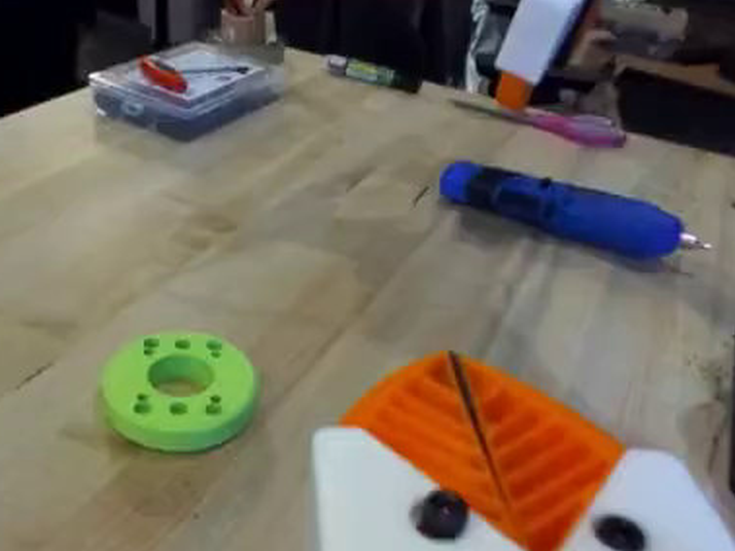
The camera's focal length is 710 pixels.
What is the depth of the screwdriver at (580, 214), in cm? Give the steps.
Physical size ≈ 24.6 cm
Edge pixels: (439, 176), (704, 248)
Apparent size = √((704 − 439)² + (248 − 176)²) = 275 px
Distance = focal length × physical size ÷ apparent size = 710 × 24.6 ÷ 275 = 63.5 cm
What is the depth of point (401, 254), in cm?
58.4
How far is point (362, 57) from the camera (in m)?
1.700
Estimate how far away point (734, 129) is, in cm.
154.3
